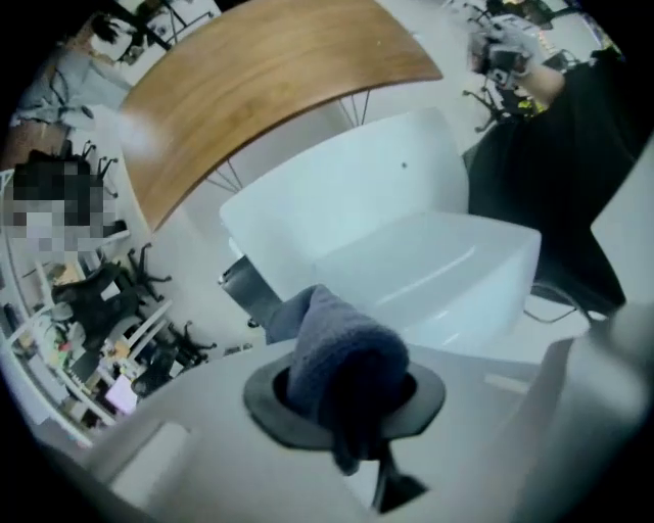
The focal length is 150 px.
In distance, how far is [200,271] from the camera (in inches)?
43.71

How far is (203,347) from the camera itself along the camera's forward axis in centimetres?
137.3
